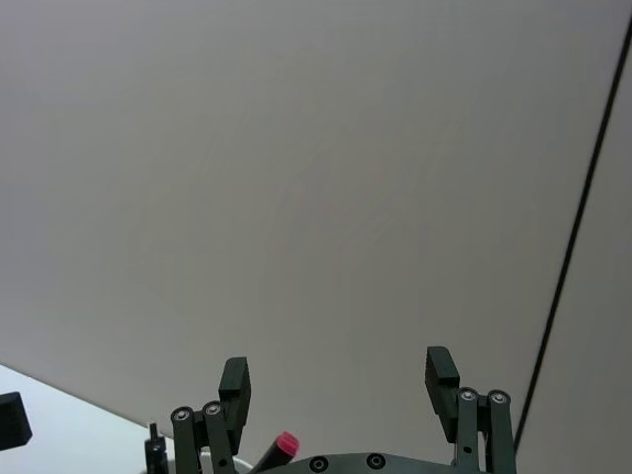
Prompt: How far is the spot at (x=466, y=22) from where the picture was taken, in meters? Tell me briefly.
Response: In this image, the depth of the spot at (x=466, y=22) is roughly 0.268 m.

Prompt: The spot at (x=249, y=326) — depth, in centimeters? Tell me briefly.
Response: The distance between the lens and the spot at (x=249, y=326) is 38.7 cm.

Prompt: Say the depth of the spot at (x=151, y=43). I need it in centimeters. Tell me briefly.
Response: From where the picture was taken, the spot at (x=151, y=43) is about 36.7 cm away.

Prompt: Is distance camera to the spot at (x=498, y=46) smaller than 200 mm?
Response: Nope

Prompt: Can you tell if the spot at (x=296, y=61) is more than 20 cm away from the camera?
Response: Yep

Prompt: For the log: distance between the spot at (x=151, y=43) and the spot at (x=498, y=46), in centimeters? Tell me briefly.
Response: The spot at (x=498, y=46) lies at a distance from the spot at (x=151, y=43) of about 27.6 cm.

